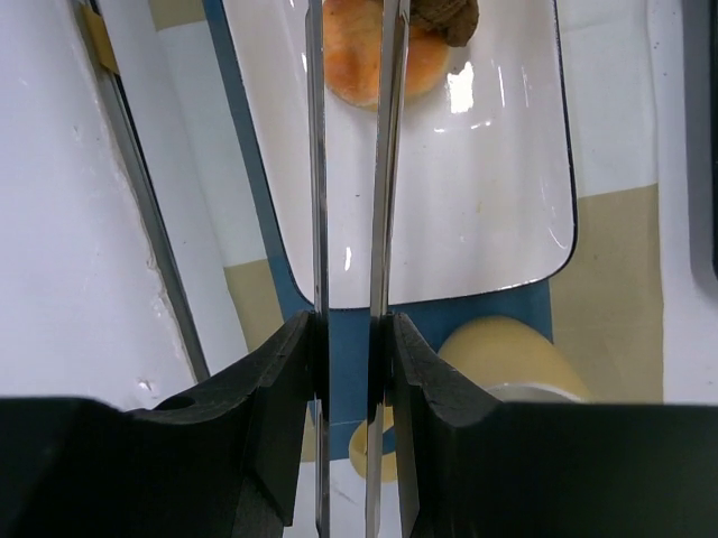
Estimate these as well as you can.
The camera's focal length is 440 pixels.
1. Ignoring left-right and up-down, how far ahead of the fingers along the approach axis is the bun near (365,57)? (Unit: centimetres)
roughly 11.8 centimetres
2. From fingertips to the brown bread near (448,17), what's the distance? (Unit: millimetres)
roughly 138 millimetres
